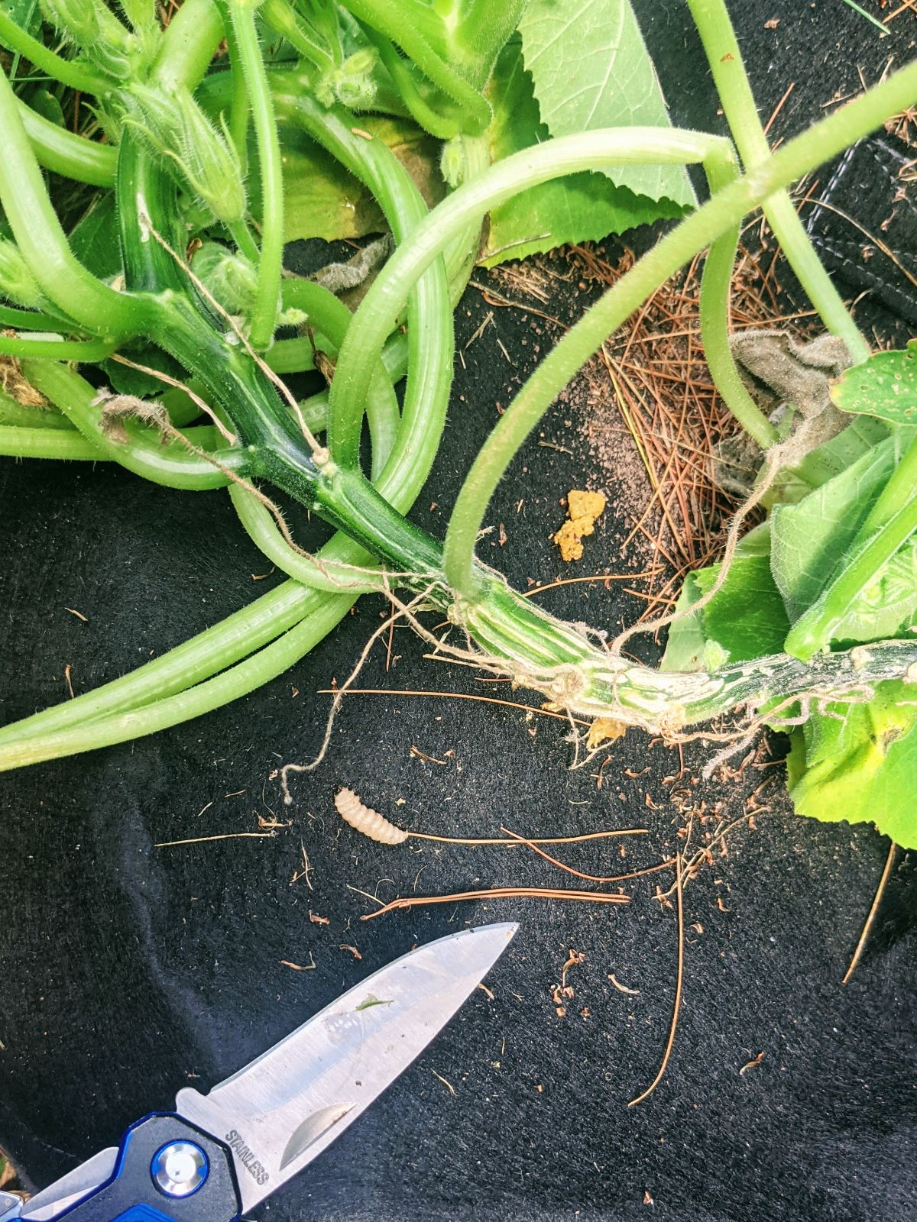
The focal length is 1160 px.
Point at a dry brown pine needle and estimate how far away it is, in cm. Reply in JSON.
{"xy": [499, 895], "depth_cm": 32.5}
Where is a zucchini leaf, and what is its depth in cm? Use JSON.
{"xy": [559, 195], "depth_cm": 29.9}
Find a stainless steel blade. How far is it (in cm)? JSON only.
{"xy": [339, 1061], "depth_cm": 30.1}
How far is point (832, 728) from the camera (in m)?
0.30
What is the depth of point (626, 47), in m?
0.28
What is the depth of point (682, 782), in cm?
32.9
